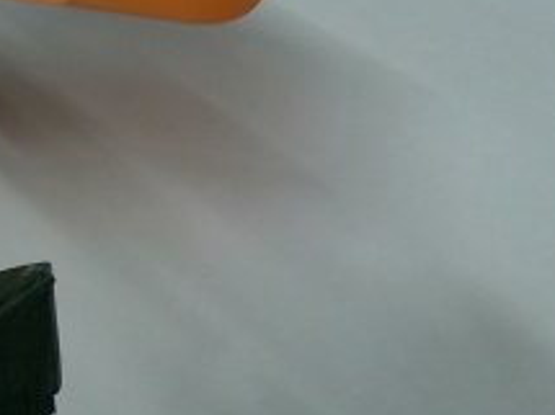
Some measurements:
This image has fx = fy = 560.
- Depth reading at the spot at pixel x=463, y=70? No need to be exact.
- roughly 23 centimeters
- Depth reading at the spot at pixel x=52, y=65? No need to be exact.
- roughly 24 centimeters
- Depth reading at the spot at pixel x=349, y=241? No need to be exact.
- roughly 18 centimeters
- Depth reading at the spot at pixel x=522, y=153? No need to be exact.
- roughly 20 centimeters
